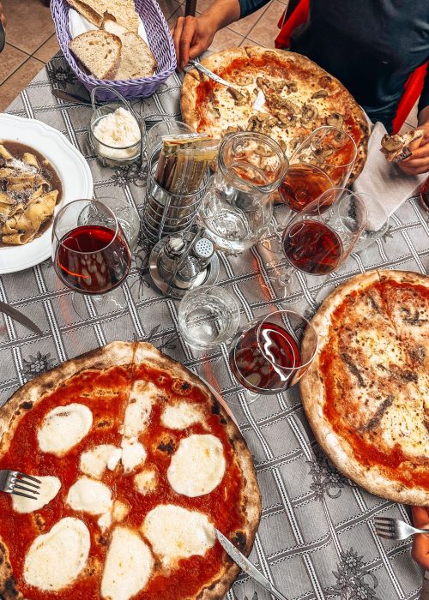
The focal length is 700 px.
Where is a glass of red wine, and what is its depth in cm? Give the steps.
Location: (90, 253)
Edge pixels: (78, 200), (103, 309)
Span in pixels = √((103 − 78)² + (309 − 200)²) = 112 px
Real span ≈ 13.4 cm
Distance from the camera = focal length × real span / span in pixels = 700 × 13.4 / 112 = 83.8 cm
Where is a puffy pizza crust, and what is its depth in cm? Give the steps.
Location: (281, 55)
Edge pixels: (190, 70), (365, 117)
Span in pixels = √((365 − 190)² + (117 − 70)²) = 181 px
Real span ≈ 29.0 cm
Distance from the camera = focal length × real span / span in pixels = 700 × 29.0 / 181 = 112.2 cm
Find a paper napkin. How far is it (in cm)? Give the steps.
Location: (383, 182)
Edge pixels: (377, 122), (381, 226)
Span in pixels = √((381 − 377)² + (226 − 122)²) = 104 px
Real span ≈ 16.0 cm
Distance from the camera = focal length × real span / span in pixels = 700 × 16.0 / 104 = 107.7 cm
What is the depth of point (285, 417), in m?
0.922
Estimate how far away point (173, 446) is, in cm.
89.4
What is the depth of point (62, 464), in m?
0.866
